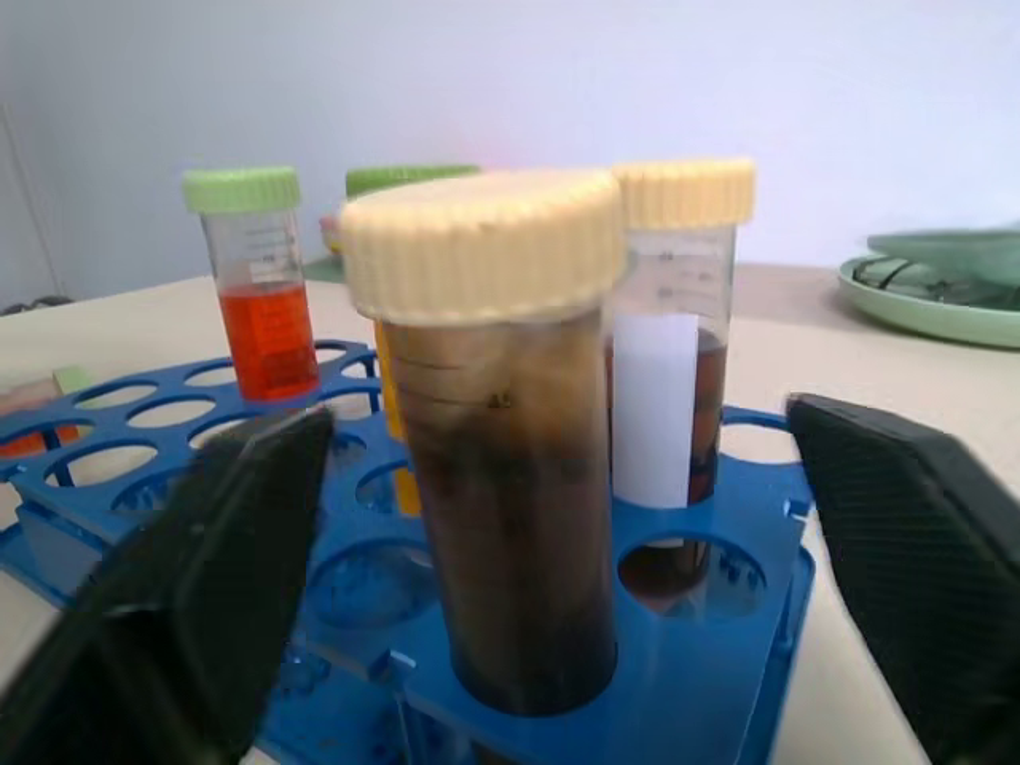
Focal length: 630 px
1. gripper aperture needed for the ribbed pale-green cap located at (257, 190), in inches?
0.5 inches
